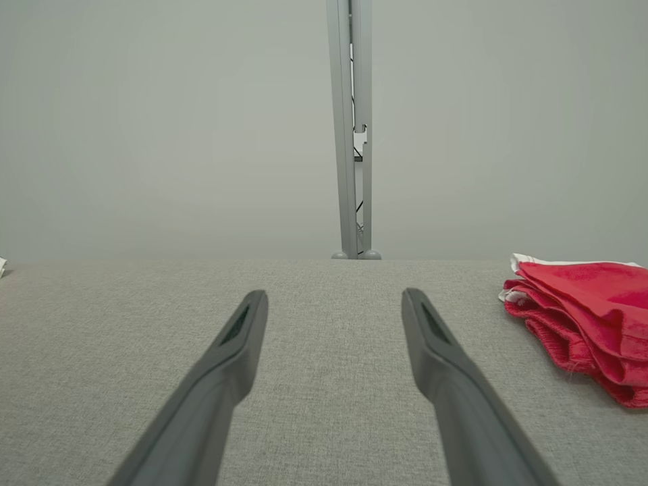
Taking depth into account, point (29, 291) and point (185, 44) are 49.2 centimetres apart.
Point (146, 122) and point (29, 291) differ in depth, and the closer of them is point (29, 291).
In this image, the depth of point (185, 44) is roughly 63.5 centimetres.
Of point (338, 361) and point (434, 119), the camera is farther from point (434, 119).
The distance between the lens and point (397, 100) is 62.5 centimetres.
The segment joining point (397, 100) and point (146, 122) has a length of 50.6 centimetres.
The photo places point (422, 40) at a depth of 58.2 centimetres.
